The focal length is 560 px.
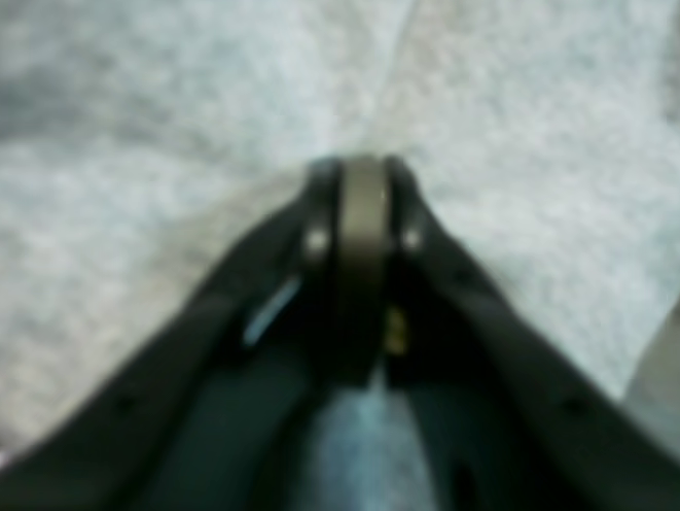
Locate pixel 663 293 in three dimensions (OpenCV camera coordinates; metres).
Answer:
(0.095, 0.011, 0.163)

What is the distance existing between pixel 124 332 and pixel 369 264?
4.2 cm

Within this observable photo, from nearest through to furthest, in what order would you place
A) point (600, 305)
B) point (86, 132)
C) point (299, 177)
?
1. point (86, 132)
2. point (299, 177)
3. point (600, 305)

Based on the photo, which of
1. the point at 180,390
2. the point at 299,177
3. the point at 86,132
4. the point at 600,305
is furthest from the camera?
the point at 600,305

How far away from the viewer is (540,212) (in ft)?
0.44

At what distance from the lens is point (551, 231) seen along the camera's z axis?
0.448ft

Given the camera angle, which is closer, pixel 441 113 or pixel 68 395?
pixel 68 395

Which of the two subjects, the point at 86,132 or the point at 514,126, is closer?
the point at 86,132

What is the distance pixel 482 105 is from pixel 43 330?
0.320ft

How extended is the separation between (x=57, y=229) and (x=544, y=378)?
0.245 ft

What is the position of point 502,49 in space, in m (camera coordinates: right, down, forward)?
(0.036, -0.046, 0.121)

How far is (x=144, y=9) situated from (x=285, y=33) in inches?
1.03

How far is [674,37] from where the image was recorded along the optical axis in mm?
143

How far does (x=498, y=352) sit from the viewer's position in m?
0.07

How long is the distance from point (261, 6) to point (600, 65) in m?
0.09

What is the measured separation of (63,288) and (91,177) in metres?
0.02

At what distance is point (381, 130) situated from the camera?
4.68 inches

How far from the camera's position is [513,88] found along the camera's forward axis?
4.96 inches

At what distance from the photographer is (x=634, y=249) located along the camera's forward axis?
15.0 cm

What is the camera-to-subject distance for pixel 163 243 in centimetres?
9.8

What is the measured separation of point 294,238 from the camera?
92 millimetres

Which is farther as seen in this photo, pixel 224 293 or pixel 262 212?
pixel 262 212

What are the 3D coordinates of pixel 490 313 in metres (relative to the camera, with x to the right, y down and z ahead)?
(0.021, 0.008, 0.077)
